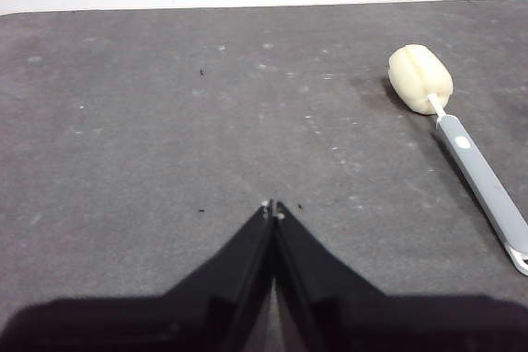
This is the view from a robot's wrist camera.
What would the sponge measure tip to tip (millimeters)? 77
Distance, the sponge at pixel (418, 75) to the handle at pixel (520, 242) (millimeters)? 191
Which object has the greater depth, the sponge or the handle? sponge
